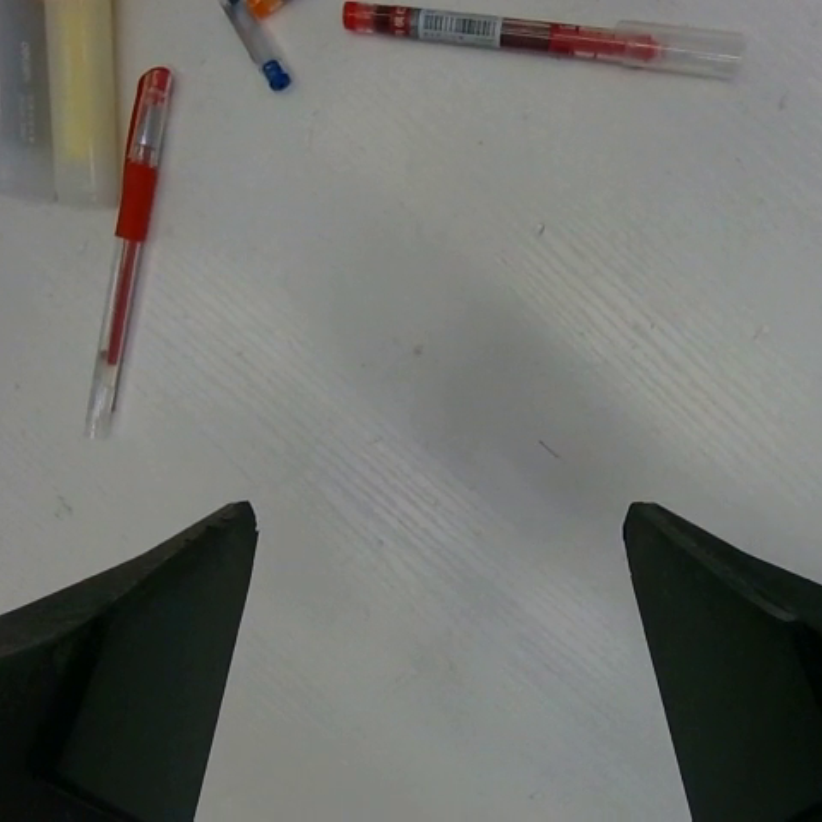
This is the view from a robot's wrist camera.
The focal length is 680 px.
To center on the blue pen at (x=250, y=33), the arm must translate left.
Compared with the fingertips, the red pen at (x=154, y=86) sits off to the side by 4.2 inches left.
